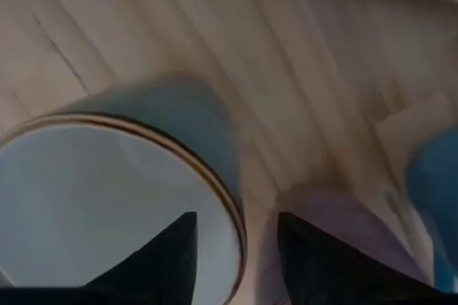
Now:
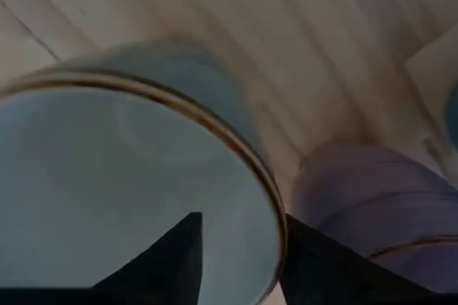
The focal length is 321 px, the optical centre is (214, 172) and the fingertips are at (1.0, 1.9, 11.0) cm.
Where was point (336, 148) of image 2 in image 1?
[309, 189]
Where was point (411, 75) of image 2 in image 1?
[379, 136]
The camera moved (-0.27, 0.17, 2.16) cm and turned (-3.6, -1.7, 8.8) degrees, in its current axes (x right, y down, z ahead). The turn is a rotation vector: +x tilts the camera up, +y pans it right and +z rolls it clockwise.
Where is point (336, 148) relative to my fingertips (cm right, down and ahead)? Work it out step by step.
In image 1: (309, 189)
Lens distortion: small
Corrected for the turn = (309, 189) rotated by (3.6, 1.7, -8.8) degrees = (319, 153)
Parallax in x = 319 − 336 = -17 px
Pixels from centre = 319 − 214 = 105 px
Depth = (focal length × move right − pixels from centre × move ahead) / parallax = (321 × (-0.27) − 105 × 2.16) / (-17) = (-86.67 − 226.8) / (-17) = -313.47 / (-17) = 18.4 cm
Right of the camera = (x − centre x) × depth / focal length = (336 − 214) × 18.4 / 321 = 7.0 cm
Down from the camera = (y − centre y) × depth / focal length = (148 − 172) × 18.4 / 321 = -1.4 cm
From the fingertips = (right, down, depth) − fingertips = (7.0, -1.4, 18.4) − (1.0, 1.9, 11.0) = (6.0, -3.3, 7.4) cm
Is that point where the fingertips would close? no
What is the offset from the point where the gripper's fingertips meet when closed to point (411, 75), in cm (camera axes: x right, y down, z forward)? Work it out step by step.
In image 1: (379, 136)
Lens distortion: small
Corrected for the turn = (379, 136) rotated by (3.6, 1.7, -8.8) degrees = (384, 88)
Parallax in x = 384 − 411 = -27 px
Pixels from centre = 384 − 214 = 170 px
Depth = (focal length × move right − pixels from centre × move ahead) / parallax = (321 × (-0.27) − 170 × 2.16) / (-27) = (-86.67 − 367.2) / (-27) = -453.87 / (-27) = 16.8 cm
Right of the camera ≈ 10.4 cm
Down from the camera ≈ -5.2 cm
From the fingertips = (right, down, depth) − fingertips = (10.4, -5.2, 16.8) − (1.0, 1.9, 11.0) = (9.4, -7.1, 5.8) cm
Is that point where the fingertips would close? no
